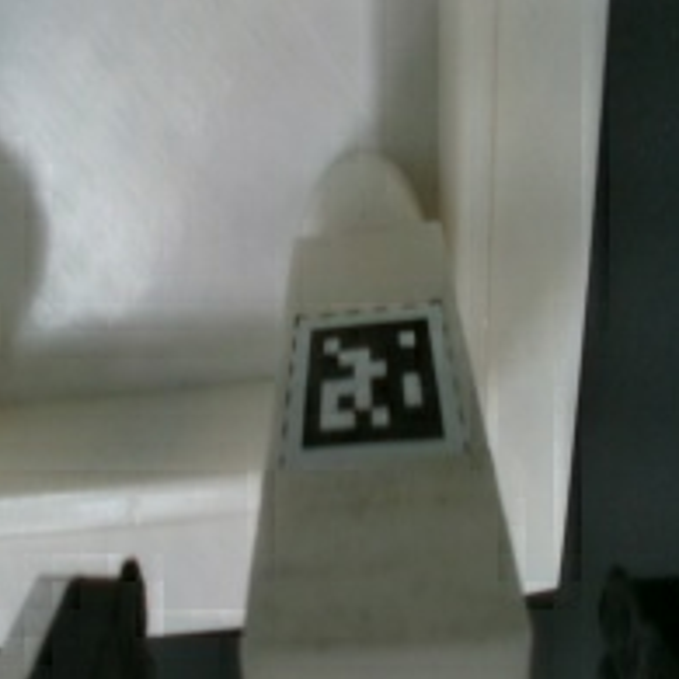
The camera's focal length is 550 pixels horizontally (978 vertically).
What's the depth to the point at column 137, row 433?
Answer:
14.3 centimetres
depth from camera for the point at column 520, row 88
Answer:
10.5 centimetres
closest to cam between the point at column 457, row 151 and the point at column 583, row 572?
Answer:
The point at column 457, row 151
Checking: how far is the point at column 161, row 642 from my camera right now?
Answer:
18.0 centimetres
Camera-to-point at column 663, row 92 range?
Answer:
13.5 centimetres
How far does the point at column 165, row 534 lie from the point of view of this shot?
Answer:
13.5 centimetres
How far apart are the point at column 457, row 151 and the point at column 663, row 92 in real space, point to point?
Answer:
6.2 centimetres
